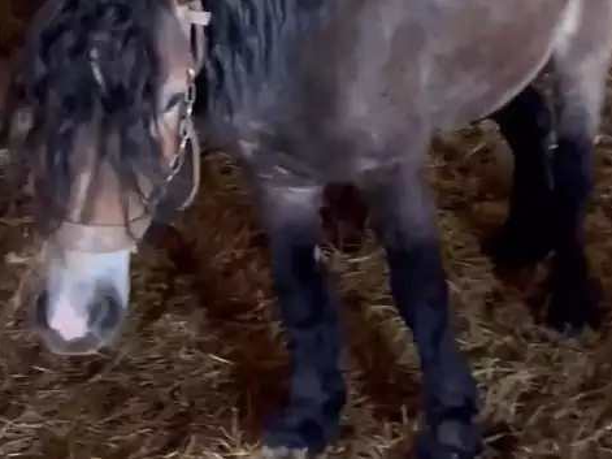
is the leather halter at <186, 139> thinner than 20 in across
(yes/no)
yes

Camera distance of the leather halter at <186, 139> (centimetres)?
About 289.4 cm from the camera.

